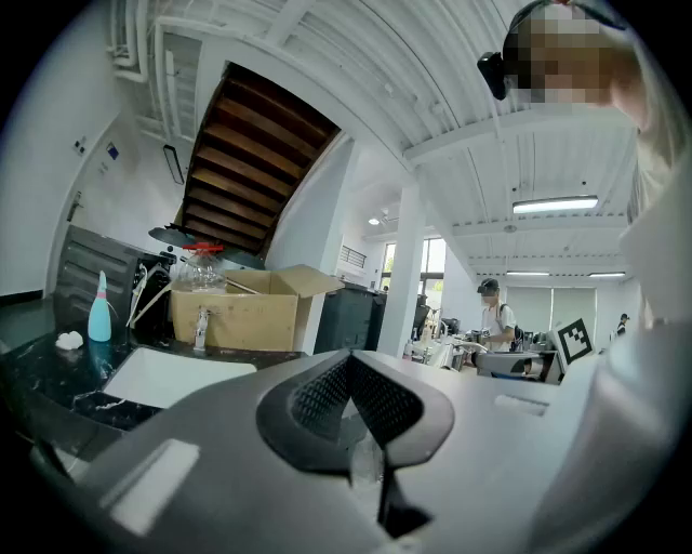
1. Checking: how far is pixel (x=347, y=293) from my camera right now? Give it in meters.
Pixel (x=347, y=293) sits about 1.322 meters away.
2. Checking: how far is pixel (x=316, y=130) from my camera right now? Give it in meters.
Pixel (x=316, y=130) sits about 1.244 meters away.
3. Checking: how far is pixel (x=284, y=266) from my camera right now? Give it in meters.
Pixel (x=284, y=266) sits about 1.657 meters away.
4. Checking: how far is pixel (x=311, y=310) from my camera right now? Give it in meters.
Pixel (x=311, y=310) sits about 1.058 meters away.
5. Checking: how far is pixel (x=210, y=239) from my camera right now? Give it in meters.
Pixel (x=210, y=239) sits about 1.908 meters away.
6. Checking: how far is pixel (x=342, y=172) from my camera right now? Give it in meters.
Pixel (x=342, y=172) sits about 1.279 meters away.
